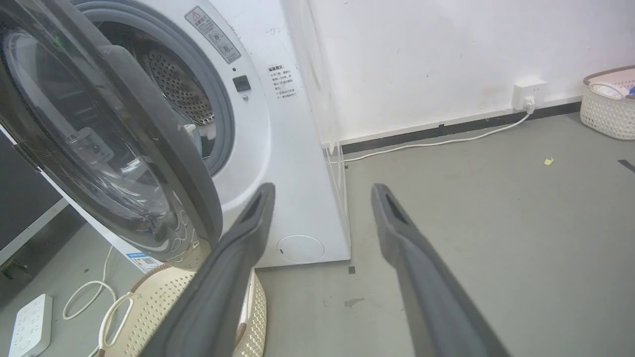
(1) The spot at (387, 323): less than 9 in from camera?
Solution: no
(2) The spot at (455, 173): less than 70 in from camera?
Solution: yes
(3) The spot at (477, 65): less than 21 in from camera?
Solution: no
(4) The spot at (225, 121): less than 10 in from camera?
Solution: no
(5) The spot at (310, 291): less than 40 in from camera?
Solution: yes
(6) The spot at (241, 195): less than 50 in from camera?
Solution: yes
